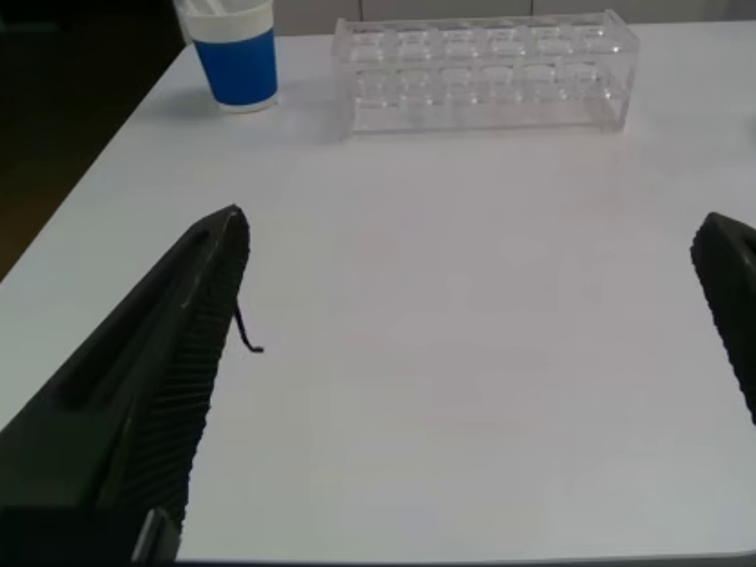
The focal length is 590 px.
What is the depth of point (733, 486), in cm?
25.2
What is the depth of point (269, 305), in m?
0.34
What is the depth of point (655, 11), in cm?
117.6
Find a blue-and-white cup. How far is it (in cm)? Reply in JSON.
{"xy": [231, 35], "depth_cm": 48.1}
